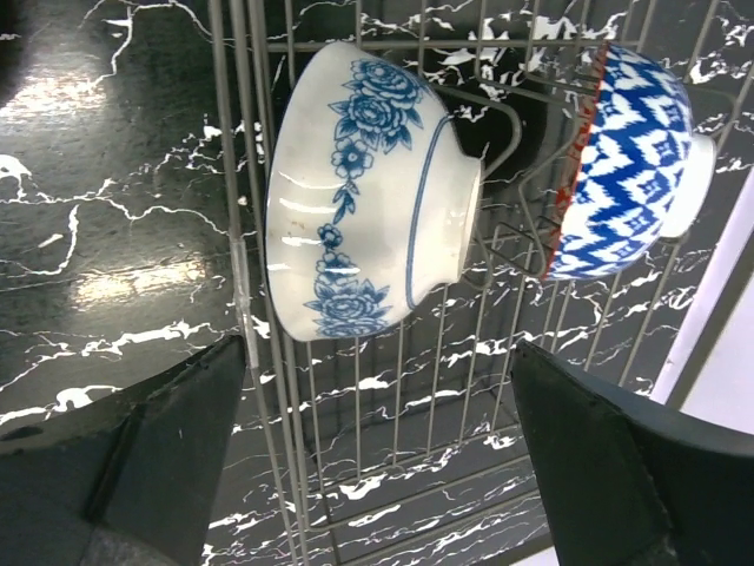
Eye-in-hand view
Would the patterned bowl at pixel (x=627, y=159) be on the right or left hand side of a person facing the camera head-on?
left
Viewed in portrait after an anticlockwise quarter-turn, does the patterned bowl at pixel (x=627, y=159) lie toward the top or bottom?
top
